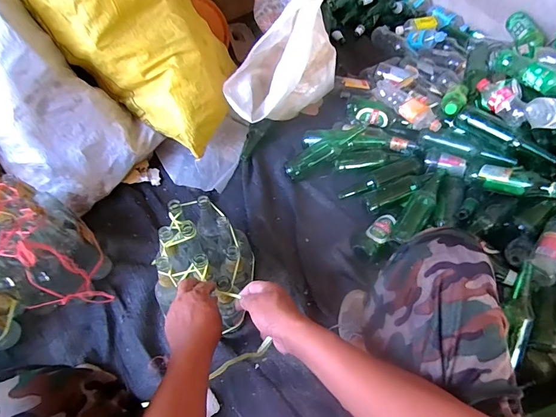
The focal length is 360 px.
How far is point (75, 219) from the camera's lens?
3.011ft

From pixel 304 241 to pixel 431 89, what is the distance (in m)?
0.67

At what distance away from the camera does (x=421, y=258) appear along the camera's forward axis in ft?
1.47

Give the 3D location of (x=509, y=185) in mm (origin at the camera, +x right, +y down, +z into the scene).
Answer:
(592, -59, 927)

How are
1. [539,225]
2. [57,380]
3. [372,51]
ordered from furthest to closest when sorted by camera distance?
[372,51] → [539,225] → [57,380]

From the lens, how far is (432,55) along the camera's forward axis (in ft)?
4.31

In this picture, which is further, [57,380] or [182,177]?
[182,177]

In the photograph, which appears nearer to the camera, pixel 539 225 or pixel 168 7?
pixel 539 225

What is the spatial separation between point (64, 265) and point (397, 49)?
1.30 meters

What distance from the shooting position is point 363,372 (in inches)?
16.11

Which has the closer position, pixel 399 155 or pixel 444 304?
pixel 444 304

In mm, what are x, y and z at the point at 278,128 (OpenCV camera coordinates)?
(3, -261, 1197)

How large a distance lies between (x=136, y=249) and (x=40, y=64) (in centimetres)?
49.6

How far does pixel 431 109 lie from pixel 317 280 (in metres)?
0.61

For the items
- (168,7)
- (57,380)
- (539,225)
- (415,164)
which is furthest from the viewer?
(415,164)

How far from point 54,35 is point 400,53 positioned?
1.12m

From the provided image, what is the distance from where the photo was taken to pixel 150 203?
3.492 ft

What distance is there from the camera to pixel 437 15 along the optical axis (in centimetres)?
139.9

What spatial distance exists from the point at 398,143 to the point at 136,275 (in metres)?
0.83

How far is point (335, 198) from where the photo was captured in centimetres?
106.9

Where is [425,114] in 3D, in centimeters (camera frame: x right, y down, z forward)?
(42.0, -26.8, 103.0)

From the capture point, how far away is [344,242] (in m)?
0.99

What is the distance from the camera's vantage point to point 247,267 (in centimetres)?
79.8
